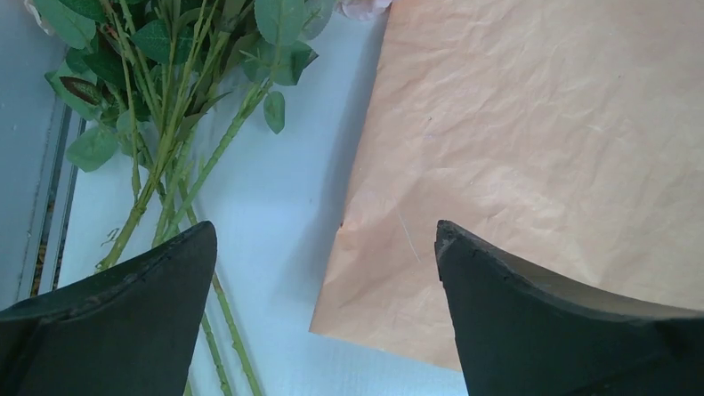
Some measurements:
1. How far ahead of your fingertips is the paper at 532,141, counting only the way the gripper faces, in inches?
4.8
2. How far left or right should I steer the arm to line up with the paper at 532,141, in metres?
0.153 to the right
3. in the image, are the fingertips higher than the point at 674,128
no
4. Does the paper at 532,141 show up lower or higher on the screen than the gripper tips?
higher
